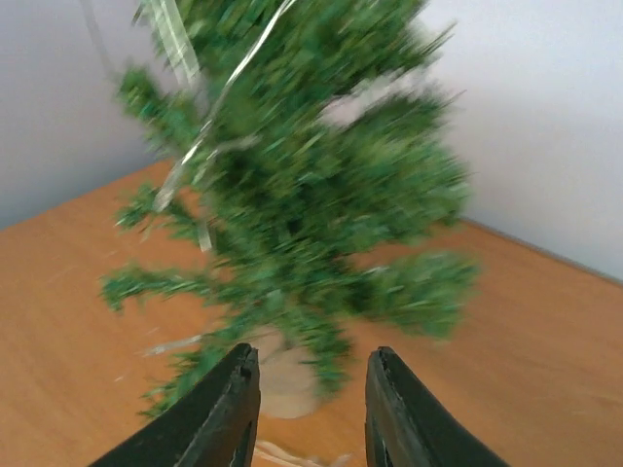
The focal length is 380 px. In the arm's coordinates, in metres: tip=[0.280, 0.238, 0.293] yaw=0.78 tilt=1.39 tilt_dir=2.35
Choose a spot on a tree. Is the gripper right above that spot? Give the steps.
Tree: pixel (302, 198)
Spot straight below the gripper: below the image
Offset right in the image ≈ -0.008 m
Offset up in the image ≈ 0.128 m
Image right, in the arm's axes = (cos(yaw), sin(yaw)) = (cos(0.78), sin(0.78)) = (0.711, 0.703)
Image up, in the arm's axes = (-sin(yaw), cos(yaw)) = (-0.703, 0.711)
Move = offset right × image right + offset up × image up = -0.008 × (0.711, 0.703) + 0.128 × (-0.703, 0.711) = (-0.096, 0.085) m
New position = tip + move = (0.280, 0.238) + (-0.096, 0.085) = (0.184, 0.323) m
Distance to move = √((-0.096)² + 0.085²) = 0.128 m
Lined up (within 0.02 m)? 0.128 ≥ 0.02, so no
